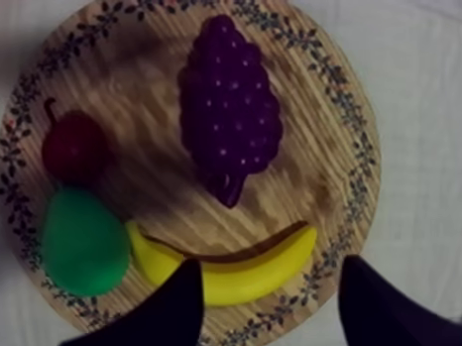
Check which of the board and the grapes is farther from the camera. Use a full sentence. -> Of the board and the grapes, the one with the larger depth is the board.
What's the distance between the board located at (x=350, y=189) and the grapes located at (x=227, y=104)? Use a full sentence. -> In the real scene, the board and the grapes are separated by 14 centimetres, point to point.
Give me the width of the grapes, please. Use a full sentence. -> The estimated width of the grapes is 7 centimetres.
